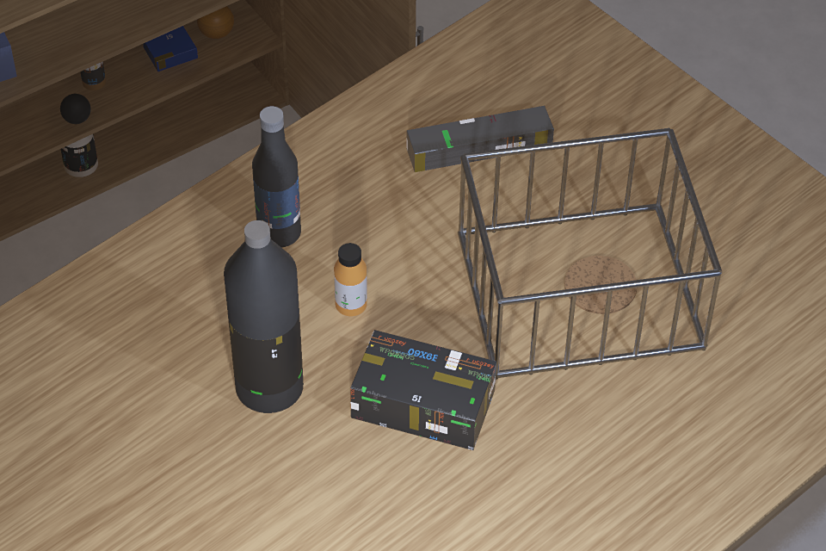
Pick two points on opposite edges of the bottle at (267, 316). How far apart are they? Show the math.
True size ≈ 8.6 cm
Edge pixels: (228, 320), (298, 313)
Size in pixels = sqrt((298 - 228)^2 + (320 - 313)^2) = 70 px
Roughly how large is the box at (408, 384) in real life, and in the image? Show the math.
True size ≈ 16.9 cm
Edge pixels: (357, 371), (488, 406)
Size in pixels = sqrt((488 - 357)^2 + (406 - 371)^2) = 136 px
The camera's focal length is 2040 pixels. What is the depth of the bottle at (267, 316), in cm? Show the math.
Depth = focal length * true size / size in pixels = 2040 * 8.6 / 70 = 250.6 cm
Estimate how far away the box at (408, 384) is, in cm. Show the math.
Depth = focal length * true size / size in pixels = 2040 * 16.9 / 136 = 253.5 cm
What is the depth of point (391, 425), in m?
2.579
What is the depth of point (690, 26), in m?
4.229
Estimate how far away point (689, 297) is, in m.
2.708
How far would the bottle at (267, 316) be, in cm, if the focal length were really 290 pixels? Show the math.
Depth = focal length * true size / size in pixels = 290 * 8.6 / 70 = 35.6 cm
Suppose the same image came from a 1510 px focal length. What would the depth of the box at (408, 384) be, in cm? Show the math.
Depth = focal length * true size / size in pixels = 1510 * 16.9 / 136 = 187.6 cm
